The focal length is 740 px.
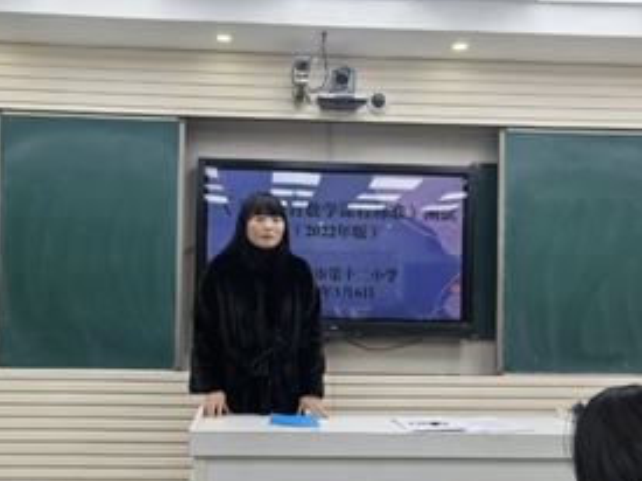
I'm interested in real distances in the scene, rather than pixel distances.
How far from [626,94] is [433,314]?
66.5 inches

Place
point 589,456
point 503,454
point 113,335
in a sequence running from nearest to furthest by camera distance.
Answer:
point 589,456 → point 503,454 → point 113,335

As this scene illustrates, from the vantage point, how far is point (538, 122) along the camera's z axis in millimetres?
4367

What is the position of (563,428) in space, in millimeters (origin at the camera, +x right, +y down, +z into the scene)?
(875, 682, 2654)

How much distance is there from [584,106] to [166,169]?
7.96ft

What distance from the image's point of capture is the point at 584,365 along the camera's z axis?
4.28 meters

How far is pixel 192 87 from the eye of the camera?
4.22 m

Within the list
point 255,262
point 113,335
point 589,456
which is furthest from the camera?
point 113,335

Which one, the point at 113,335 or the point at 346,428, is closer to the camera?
the point at 346,428

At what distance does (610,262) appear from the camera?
433 centimetres

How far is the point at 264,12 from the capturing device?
3779 millimetres

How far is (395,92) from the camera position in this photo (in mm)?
4325

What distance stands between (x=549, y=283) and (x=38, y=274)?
9.53 feet

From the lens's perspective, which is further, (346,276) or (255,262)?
(346,276)

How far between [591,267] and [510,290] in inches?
19.4

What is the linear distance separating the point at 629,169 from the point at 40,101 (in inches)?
133

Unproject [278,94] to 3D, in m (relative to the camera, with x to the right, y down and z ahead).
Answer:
(-0.24, -0.82, 4.26)

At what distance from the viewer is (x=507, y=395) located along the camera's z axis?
4214mm

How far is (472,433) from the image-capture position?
251 centimetres

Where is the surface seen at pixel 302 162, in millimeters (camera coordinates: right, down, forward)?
(-110, -439, 4281)

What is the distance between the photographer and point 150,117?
13.8 feet

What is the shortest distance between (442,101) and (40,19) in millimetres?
2197

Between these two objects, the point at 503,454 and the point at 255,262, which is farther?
the point at 255,262
